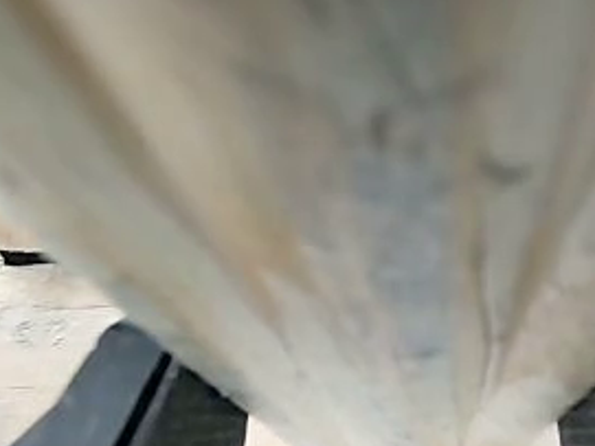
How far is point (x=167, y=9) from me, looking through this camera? About 41 millimetres.
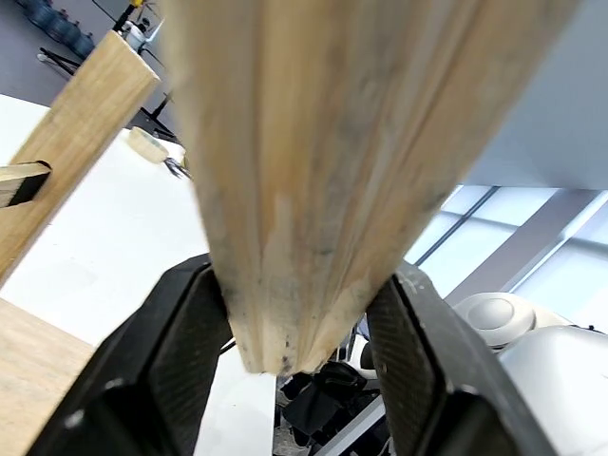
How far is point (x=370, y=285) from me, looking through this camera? About 70 millimetres.
